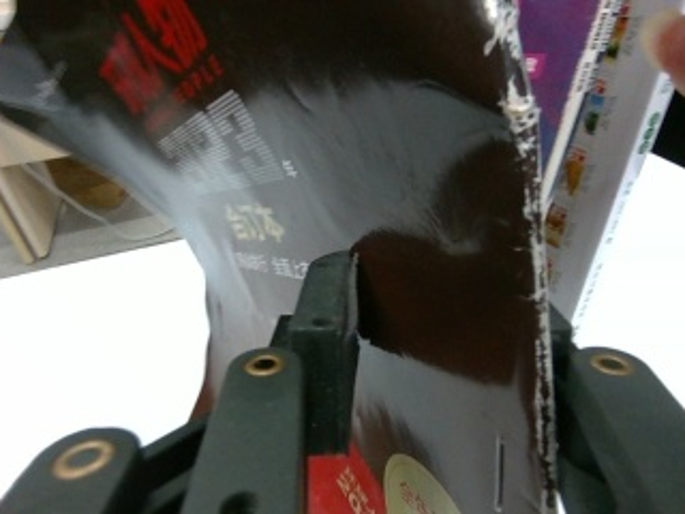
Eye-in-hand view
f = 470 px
Would you say the point at (538, 292) lies more than 0.03 m from where the camera is?
[A] Yes
[B] No
[A] Yes
I'm trying to figure out if the point at (285, 268) or the curved glossy cover located at (347, 140) is closer to the camera. Which?
[A] the point at (285, 268)
[B] the curved glossy cover located at (347, 140)
[B] the curved glossy cover located at (347, 140)
For this image, is the point at (448, 313) less than 0.1 m away from the camera?
[A] Yes
[B] No
[A] Yes
Distance of the point at (448, 313) relative to the curved glossy cover located at (347, 140)?
[A] 0.066 m
[B] 0.019 m
[C] 0.035 m
[C] 0.035 m
So how far away from us is the point at (69, 236) in this picture?
[A] 2.889 m
[B] 1.693 m
[B] 1.693 m
